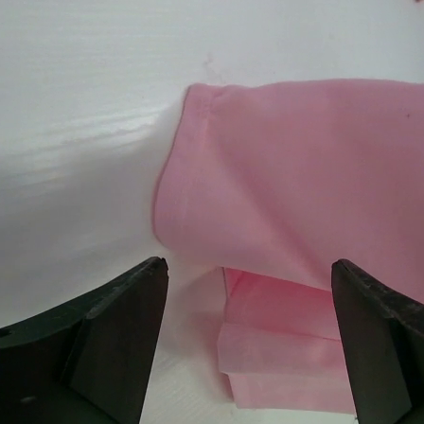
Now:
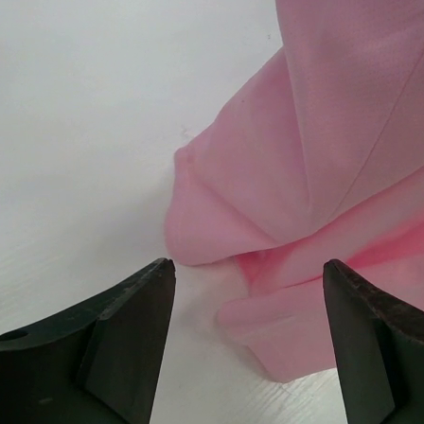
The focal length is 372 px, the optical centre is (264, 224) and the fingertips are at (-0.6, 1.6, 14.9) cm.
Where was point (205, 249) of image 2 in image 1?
[213, 246]
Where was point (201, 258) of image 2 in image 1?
[200, 257]
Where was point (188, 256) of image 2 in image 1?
[185, 249]
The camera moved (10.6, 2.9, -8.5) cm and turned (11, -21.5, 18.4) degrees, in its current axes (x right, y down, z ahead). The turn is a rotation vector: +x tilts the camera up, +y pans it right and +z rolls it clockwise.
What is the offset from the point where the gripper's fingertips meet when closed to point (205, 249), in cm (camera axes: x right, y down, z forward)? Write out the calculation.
Match in image 1: (213, 246)
Lens distortion: small
Without the rotation = (213, 246) rotated by (-11, 21.5, -18.4) degrees = (376, 313)
Shift in x = 376 − 205 = 171 px
Pixels from centre = 376 − 264 = 112 px
Depth = (focal length × move right − pixels from centre × move ahead) / shift = (372 × 10.6 − 112 × (-8.5)) / 171 = (3943.2 − (-952)) / 171 = 4895.2 / 171 = 28.6 cm
Right of the camera = (x − centre x) × depth / focal length = (205 − 264) × 28.6 / 372 = -4.5 cm
Down from the camera = (y − centre y) × depth / focal length = (249 − 224) × 28.6 / 372 = 1.9 cm
From the fingertips = (right, down, depth) − fingertips = (-4.5, 1.9, 28.6) − (-0.6, 1.6, 14.9) = (-3.9, 0.3, 13.7) cm
If I closed now, would that point be between the fingertips? no
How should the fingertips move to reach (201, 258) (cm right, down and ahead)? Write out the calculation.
Match in image 1: (200, 257)
Lens distortion: small
Without the rotation = (200, 257) rotated by (-11, 21.5, -18.4) degrees = (366, 328)
Shift in x = 366 − 201 = 165 px
Pixels from centre = 366 − 264 = 102 px
Depth = (focal length × move right − pixels from centre × move ahead) / shift = (372 × 10.6 − 102 × (-8.5)) / 165 = (3943.2 − (-867)) / 165 = 4810.2 / 165 = 29.2 cm
Right of the camera = (x − centre x) × depth / focal length = (201 − 264) × 29.2 / 372 = -4.9 cm
Down from the camera = (y − centre y) × depth / focal length = (258 − 224) × 29.2 / 372 = 2.7 cm
From the fingertips = (right, down, depth) − fingertips = (-4.9, 2.7, 29.2) − (-0.6, 1.6, 14.9) = (-4.3, 1.1, 14.3) cm
If I closed now, would that point be between the fingertips? no
